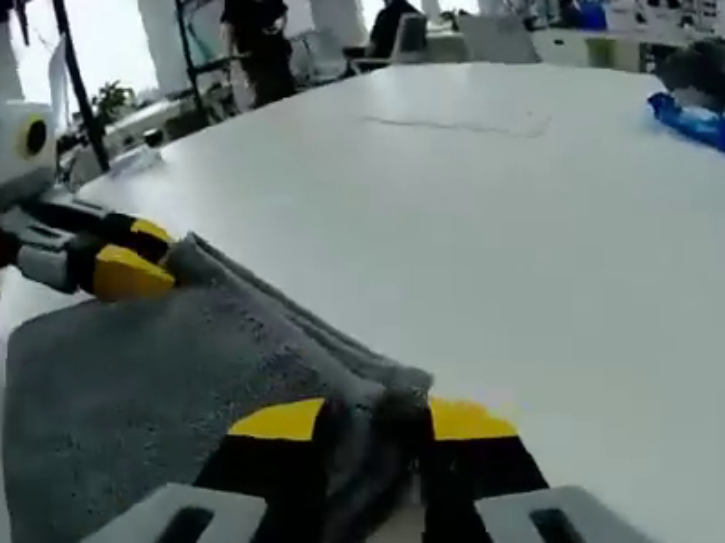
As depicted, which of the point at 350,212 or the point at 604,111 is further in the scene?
the point at 604,111

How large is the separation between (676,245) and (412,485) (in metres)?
0.216

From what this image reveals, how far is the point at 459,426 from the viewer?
98mm

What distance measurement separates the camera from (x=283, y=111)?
0.745 m

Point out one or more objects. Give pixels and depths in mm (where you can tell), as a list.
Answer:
- blue packet [704,125]
- towel [142,388]: 145 mm

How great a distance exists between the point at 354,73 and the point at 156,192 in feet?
8.096

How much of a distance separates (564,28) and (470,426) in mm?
3774

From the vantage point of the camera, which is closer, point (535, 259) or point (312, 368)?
point (312, 368)

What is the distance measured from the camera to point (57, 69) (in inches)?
23.43

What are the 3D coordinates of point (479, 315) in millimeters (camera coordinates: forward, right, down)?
(181, 57, 23)

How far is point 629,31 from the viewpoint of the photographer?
2041 mm

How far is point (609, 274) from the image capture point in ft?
0.599

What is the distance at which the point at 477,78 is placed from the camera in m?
0.712

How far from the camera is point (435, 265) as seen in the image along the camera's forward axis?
22.2cm

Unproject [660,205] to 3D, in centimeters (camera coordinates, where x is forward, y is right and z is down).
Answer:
(22.3, 22.7, -4.3)

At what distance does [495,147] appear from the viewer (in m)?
0.362

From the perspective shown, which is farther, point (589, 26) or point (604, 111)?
point (589, 26)

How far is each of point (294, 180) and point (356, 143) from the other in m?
0.108
